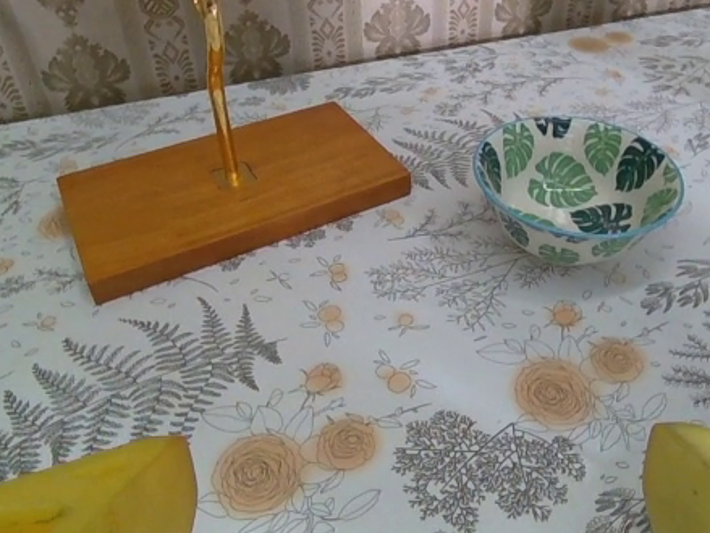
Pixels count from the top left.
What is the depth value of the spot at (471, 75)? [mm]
Roughly 572 mm from the viewpoint.
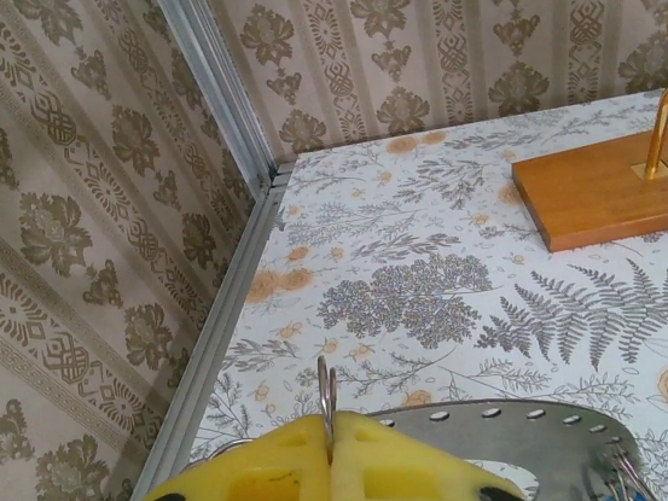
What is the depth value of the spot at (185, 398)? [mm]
Roughly 437 mm from the viewpoint.
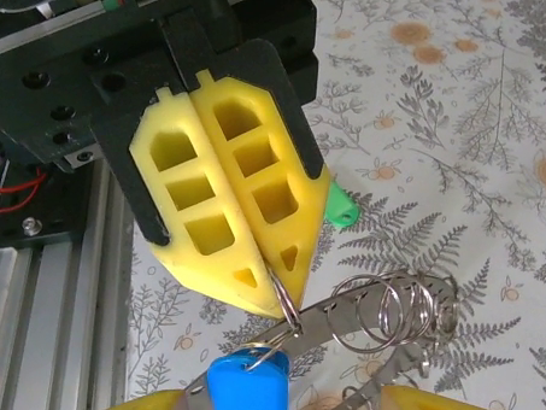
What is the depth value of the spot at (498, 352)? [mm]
Roughly 264 mm from the viewpoint.
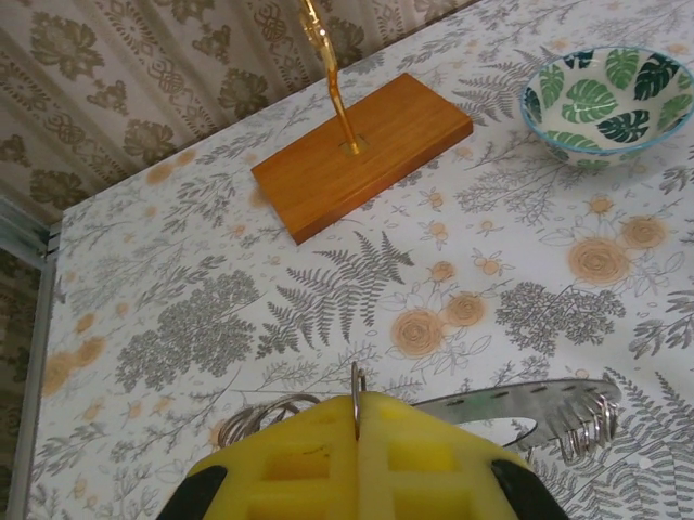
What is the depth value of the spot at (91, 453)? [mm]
Roughly 360 mm from the viewpoint.
